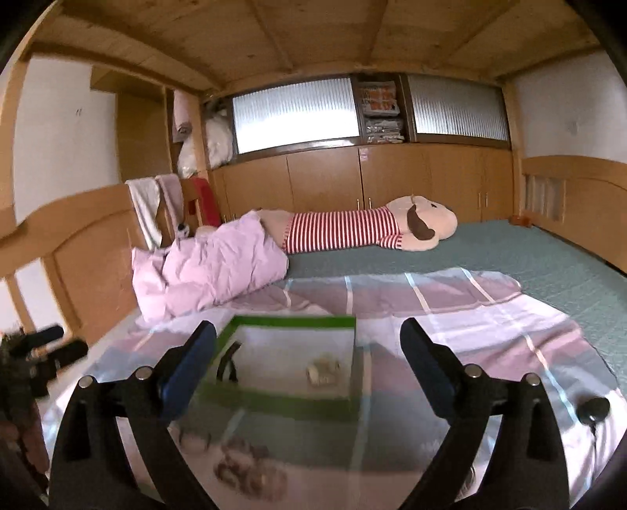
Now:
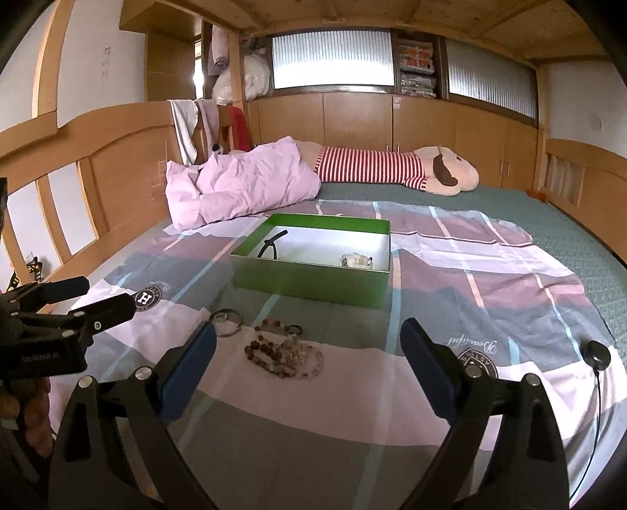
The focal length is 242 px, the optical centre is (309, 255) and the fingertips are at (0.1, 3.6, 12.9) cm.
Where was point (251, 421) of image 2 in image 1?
out of view
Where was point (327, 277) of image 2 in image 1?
[287, 402]
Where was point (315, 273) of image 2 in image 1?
[275, 399]
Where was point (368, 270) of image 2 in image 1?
[329, 394]
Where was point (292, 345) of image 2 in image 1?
[256, 470]
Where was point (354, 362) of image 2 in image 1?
[319, 482]
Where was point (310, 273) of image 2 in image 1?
[270, 398]
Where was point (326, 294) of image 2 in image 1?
[290, 412]
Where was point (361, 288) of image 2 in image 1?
[323, 409]
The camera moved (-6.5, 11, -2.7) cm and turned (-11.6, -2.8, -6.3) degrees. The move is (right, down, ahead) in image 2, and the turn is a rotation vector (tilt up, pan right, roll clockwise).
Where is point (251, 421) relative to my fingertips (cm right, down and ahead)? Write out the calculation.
In image 1: out of view, so can't triangulate
Depth ≈ 22.2 cm
Right of the camera ≈ -6.6 cm
Down from the camera ≈ 18.9 cm
From the fingertips = (right, down, depth) − fingertips = (-6.6, 18.9, 22.2) − (0.1, 3.6, 12.9) = (-6.7, 15.3, 9.3) cm
If I closed now, would that point be between the fingertips? no
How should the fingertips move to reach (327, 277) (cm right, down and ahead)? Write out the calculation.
In image 1: (287, 402)
Lens distortion: too large to triangulate
Depth ≈ 37.4 cm
Right of the camera = (x − centre x) × depth ÷ focal length = (327 − 309) × 37.4 ÷ 242 = 2.8 cm
Down from the camera = (y − centre y) × depth ÷ focal length = (277 − 255) × 37.4 ÷ 242 = 3.4 cm
From the fingertips = (right, down, depth) − fingertips = (2.8, 3.4, 37.4) − (0.1, 3.6, 12.9) = (2.7, -0.2, 24.5) cm
If I closed now, would that point be between the fingertips? no
